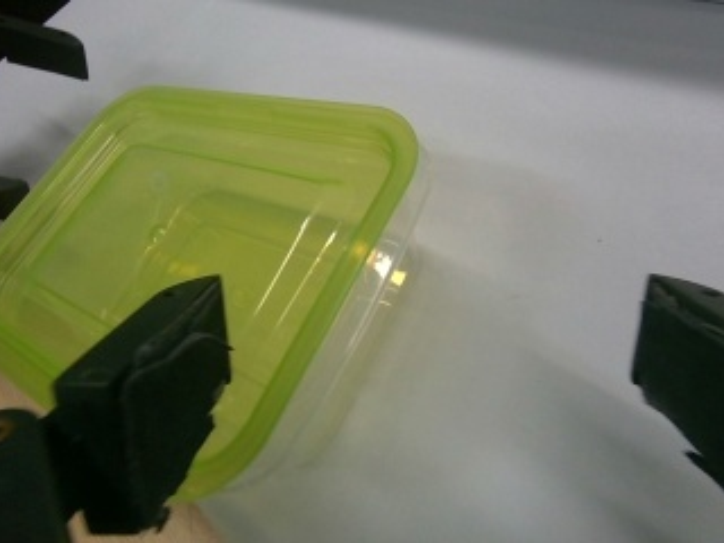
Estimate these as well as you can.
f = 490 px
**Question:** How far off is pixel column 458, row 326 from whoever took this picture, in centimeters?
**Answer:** It's 15.2 cm away.

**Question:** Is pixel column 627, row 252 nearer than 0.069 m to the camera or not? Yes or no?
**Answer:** No

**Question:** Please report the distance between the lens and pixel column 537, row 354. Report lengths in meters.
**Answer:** Pixel column 537, row 354 sits about 0.138 m away.

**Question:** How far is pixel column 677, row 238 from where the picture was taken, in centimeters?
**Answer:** Close to 13.8 cm.

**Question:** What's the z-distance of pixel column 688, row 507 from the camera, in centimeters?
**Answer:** Approximately 10.8 cm.

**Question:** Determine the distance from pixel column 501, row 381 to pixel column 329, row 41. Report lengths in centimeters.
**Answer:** I get 20.1 cm.

